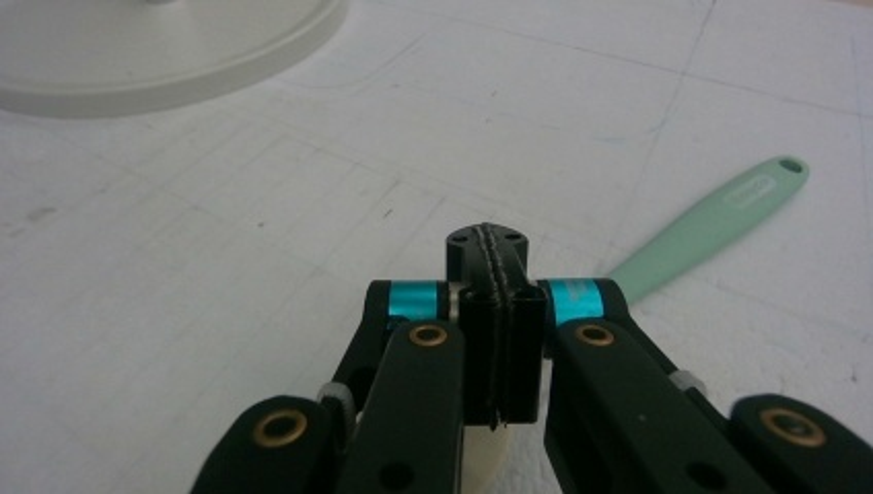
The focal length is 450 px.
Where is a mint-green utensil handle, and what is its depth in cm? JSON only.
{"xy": [736, 208], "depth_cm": 15.6}
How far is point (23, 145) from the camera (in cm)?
19.2
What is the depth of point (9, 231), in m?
0.160
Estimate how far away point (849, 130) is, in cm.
19.2
